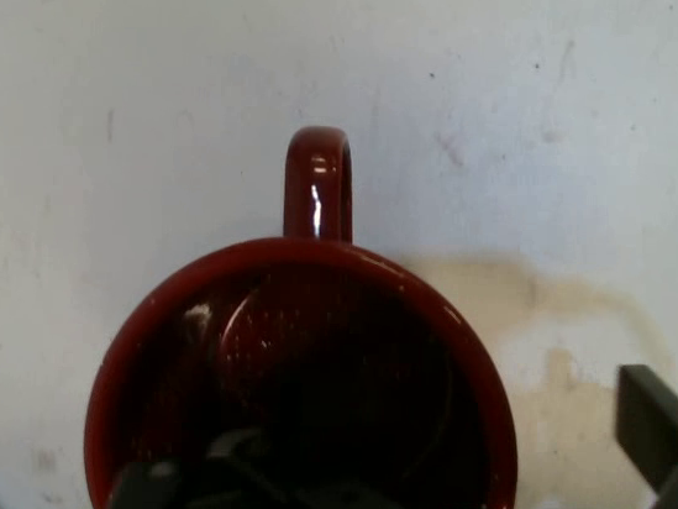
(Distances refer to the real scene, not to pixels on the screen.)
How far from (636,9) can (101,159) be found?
181mm

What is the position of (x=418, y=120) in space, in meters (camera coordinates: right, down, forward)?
(0.026, -0.044, 0.247)

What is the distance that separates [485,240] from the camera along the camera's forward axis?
9.72 inches

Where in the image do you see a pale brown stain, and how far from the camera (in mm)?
[542, 308], 246 mm

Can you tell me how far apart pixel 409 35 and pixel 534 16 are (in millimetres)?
39

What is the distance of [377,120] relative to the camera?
0.814 ft

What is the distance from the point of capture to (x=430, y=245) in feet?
0.816

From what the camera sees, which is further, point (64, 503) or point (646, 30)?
point (64, 503)

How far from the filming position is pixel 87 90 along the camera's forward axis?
0.258 metres

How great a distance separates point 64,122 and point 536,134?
15.9 centimetres

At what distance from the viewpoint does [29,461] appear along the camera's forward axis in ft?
0.880

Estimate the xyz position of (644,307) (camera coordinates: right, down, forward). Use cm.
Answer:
(9.7, 1.7, 24.3)

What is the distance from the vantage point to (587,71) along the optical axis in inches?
9.47

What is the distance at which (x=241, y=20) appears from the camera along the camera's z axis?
25.1 centimetres

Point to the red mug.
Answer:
(297, 377)

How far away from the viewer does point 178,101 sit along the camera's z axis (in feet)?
0.836

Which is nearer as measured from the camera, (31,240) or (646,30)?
(646,30)

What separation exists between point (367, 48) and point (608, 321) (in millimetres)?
118
